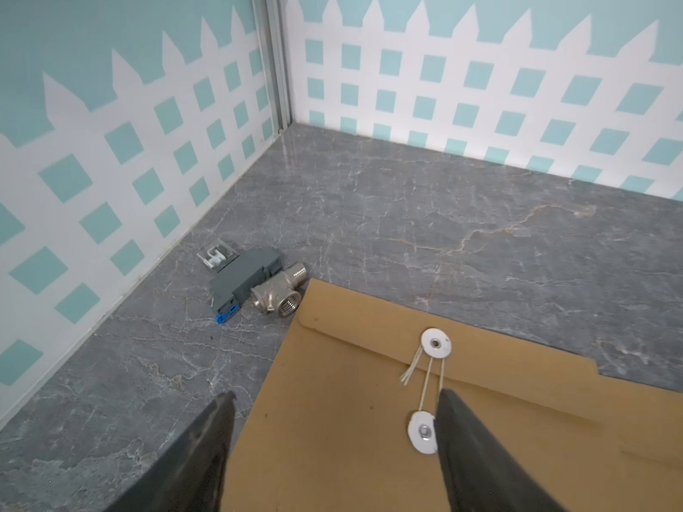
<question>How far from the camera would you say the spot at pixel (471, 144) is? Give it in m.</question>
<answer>approximately 0.437 meters</answer>
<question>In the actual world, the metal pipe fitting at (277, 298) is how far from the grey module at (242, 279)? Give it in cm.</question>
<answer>approximately 3.9 centimeters</answer>
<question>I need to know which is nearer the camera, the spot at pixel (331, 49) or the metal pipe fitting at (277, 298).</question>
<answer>the metal pipe fitting at (277, 298)</answer>
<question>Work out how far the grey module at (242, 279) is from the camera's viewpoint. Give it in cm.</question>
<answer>approximately 25.3 centimeters</answer>
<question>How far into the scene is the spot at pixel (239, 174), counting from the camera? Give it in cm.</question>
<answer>approximately 41.1 centimeters</answer>
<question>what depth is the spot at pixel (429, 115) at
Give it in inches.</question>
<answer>approximately 17.0 inches</answer>
